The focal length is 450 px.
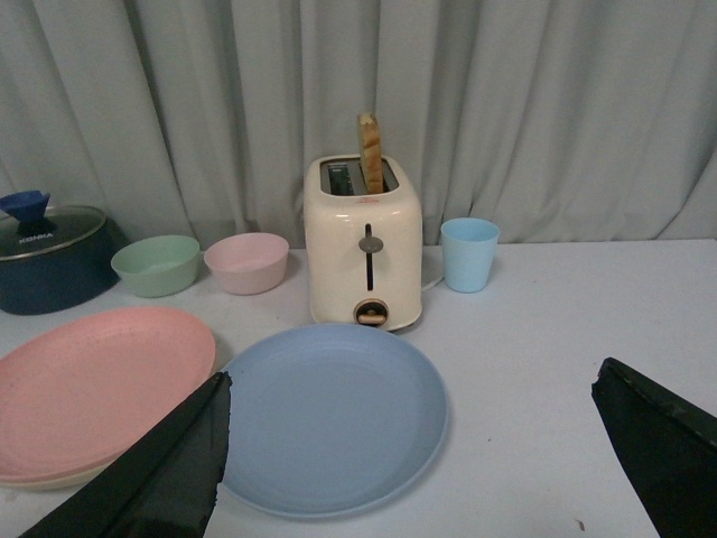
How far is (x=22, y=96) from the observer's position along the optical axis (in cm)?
58.4

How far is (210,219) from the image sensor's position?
2.276 feet

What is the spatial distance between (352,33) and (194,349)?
0.424 metres

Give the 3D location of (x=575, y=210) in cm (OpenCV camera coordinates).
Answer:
(33.7, -10.0, 69.1)

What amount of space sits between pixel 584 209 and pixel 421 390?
1.438 ft

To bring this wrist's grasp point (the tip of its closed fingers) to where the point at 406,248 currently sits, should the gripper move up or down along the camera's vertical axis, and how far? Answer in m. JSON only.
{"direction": "up", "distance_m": 0.050}

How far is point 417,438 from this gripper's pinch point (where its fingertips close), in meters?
0.320

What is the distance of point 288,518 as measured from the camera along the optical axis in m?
0.341

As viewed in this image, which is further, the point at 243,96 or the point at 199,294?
the point at 199,294

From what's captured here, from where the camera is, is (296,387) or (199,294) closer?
(296,387)

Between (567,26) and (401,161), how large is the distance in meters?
0.260

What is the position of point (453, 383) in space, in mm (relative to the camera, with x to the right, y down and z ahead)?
(98, 114, 465)

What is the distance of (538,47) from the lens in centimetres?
54.7

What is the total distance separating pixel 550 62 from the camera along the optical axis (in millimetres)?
567

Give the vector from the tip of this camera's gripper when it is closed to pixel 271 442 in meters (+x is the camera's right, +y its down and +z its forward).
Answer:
(-0.086, 0.128, 0.298)

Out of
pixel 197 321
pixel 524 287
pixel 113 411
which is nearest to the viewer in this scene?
pixel 113 411

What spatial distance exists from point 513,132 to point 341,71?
24.5 centimetres

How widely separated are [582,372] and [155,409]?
0.442 metres

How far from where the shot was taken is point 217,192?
667 mm

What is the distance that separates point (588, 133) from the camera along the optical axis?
0.615 metres

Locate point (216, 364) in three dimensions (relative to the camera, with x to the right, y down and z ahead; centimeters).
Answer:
(-16.1, 10.2, 50.3)

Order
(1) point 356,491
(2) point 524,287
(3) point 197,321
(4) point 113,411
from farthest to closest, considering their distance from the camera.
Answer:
1. (2) point 524,287
2. (3) point 197,321
3. (4) point 113,411
4. (1) point 356,491

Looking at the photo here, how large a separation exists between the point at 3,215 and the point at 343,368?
0.549 meters

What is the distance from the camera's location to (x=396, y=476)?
36.0cm

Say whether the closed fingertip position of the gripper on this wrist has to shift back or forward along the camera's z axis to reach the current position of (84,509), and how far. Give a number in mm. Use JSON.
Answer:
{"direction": "back", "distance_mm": 34}

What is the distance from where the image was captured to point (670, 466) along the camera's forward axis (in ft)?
0.250

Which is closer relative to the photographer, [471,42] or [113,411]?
[113,411]
